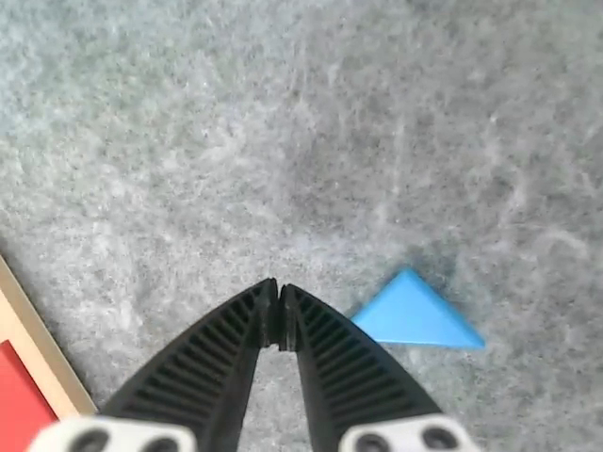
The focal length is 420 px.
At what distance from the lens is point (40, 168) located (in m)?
0.16

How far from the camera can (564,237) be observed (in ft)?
0.45

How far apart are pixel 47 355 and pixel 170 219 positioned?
74 millimetres

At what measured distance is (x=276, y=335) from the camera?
11.8 centimetres

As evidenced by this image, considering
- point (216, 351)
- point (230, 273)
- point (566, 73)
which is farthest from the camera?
point (230, 273)

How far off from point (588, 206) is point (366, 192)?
6.9 centimetres

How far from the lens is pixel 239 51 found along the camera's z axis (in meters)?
0.14

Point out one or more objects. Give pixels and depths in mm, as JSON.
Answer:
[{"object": "light blue triangle", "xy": [415, 315], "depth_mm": 138}]

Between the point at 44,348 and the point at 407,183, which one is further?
the point at 44,348

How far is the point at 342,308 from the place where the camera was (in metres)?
0.15

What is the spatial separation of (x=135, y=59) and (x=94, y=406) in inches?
5.36

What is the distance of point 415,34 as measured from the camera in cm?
13.4

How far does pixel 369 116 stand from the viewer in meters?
0.14

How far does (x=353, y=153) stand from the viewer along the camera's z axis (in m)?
0.14

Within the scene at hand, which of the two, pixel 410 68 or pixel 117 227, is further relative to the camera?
pixel 117 227

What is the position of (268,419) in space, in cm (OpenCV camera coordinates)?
(-1.6, 7.4, 16.3)

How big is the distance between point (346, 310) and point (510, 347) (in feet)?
0.18

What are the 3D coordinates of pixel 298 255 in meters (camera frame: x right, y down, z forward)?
(-0.004, 0.010, 0.152)
